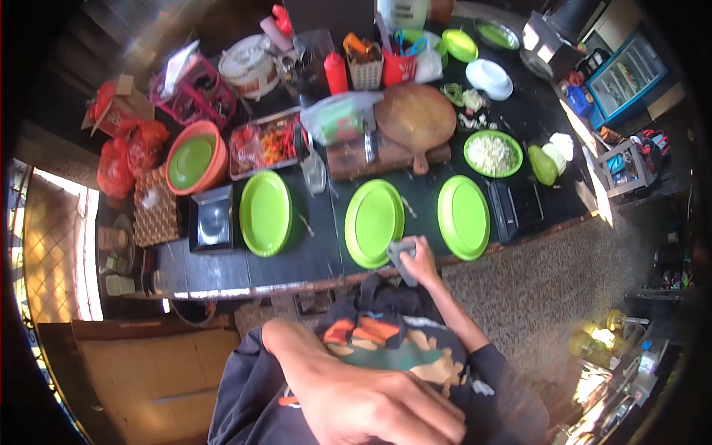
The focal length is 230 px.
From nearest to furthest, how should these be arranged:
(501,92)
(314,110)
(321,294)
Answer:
(314,110) → (501,92) → (321,294)

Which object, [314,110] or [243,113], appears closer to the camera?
[314,110]

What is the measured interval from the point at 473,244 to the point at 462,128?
386 mm

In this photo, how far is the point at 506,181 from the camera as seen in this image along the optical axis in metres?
0.582

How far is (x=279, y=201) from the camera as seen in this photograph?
23.97 inches

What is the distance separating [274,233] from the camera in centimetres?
59.8

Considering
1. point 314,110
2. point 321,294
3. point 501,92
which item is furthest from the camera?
point 321,294

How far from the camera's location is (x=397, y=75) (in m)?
0.629

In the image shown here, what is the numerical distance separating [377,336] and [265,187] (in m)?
0.502

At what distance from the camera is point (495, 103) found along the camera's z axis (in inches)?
26.55

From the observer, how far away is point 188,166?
56.3 cm

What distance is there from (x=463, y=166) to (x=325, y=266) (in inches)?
20.47

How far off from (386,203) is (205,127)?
24.57 inches

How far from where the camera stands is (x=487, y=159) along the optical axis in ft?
2.007

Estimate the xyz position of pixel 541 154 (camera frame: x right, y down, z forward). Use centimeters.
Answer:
(62.5, -22.6, 56.7)

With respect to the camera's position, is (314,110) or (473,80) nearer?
(314,110)

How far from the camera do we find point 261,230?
608 mm

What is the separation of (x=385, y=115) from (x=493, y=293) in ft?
4.562

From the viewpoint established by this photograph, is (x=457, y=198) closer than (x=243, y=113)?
Yes

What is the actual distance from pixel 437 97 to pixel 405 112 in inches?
5.10

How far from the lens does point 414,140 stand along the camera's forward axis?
620 mm

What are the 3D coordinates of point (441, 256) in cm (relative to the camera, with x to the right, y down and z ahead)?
(24.6, 10.3, 63.6)

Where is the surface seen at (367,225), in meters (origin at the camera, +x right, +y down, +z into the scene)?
(0.024, 0.011, 0.616)
